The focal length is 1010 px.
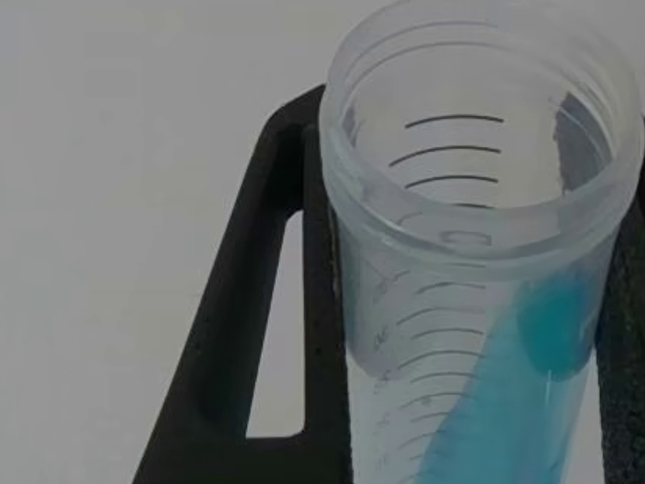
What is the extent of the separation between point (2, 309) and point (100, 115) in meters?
0.075

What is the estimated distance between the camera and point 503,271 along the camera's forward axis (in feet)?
0.325

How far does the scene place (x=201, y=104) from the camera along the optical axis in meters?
0.368

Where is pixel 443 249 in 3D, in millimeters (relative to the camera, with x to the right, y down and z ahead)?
(12, 1, 99)

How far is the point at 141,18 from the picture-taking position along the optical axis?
14.55 inches

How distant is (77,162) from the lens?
1.177 ft

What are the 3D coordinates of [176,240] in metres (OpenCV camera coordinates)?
(-0.051, -0.001, 0.360)

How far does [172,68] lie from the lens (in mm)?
369

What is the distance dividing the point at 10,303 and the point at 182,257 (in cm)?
5.9

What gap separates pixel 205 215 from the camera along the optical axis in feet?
1.191

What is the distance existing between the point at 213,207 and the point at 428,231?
0.269 m

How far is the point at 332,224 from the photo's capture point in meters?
0.108

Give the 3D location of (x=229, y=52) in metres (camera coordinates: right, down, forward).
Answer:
(-0.034, -0.071, 0.373)

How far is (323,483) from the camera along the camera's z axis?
0.077 metres

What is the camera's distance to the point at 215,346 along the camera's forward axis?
92 millimetres
